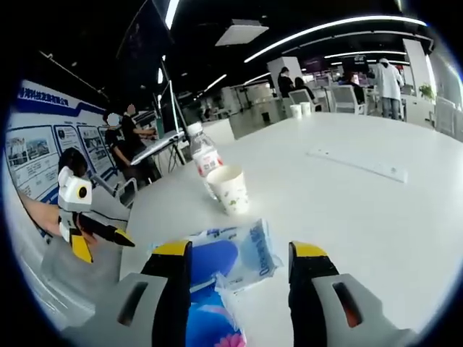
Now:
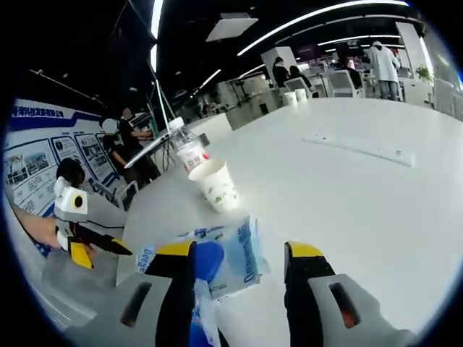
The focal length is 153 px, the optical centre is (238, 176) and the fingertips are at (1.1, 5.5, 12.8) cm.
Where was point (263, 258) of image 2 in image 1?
[276, 255]
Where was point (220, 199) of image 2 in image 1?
[234, 203]
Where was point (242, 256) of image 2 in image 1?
[256, 253]
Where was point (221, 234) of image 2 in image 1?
[234, 234]
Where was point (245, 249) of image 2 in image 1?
[259, 247]
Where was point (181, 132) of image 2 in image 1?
[203, 137]
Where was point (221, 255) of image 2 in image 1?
[235, 252]
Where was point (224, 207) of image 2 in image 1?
[237, 210]
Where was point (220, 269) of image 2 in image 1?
[234, 265]
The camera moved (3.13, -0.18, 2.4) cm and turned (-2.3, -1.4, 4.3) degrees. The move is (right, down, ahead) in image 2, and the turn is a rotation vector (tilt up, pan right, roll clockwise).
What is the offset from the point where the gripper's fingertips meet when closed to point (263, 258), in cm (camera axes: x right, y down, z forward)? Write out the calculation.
In image 1: (276, 255)
Lens distortion: too large to triangulate
Depth: about 14.8 cm
Right of the camera: about 2.8 cm
Down from the camera: about 8.9 cm
Offset = (right, down, depth) - fingertips = (2.8, 8.9, 14.8) - (1.1, 5.5, 12.8) = (1.7, 3.4, 2.0) cm
Would closing now pinch that exact spot? no
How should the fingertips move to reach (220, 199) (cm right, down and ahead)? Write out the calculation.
In image 1: (234, 203)
Lens distortion: small
Corrected for the turn = (234, 203) rotated by (2.3, 1.4, -4.3) degrees = (240, 197)
Parallax in x = 240 - 220 = 20 px
Pixels from centre = 240 - 238 = 2 px
Depth = (focal length * move right - pixels from centre * move ahead) / parallax = (153 * 3.13 - 2 * 2.4) / 20 = (478.89 - 4.8) / 20 = 474.09 / 20 = 23.7 cm
Right of the camera: about -2.9 cm
Down from the camera: about 3.7 cm
Offset = (right, down, depth) - fingertips = (-2.9, 3.7, 23.7) - (1.1, 5.5, 12.8) = (-4.0, -1.8, 10.9) cm
Would closing now pinch that exact spot? no
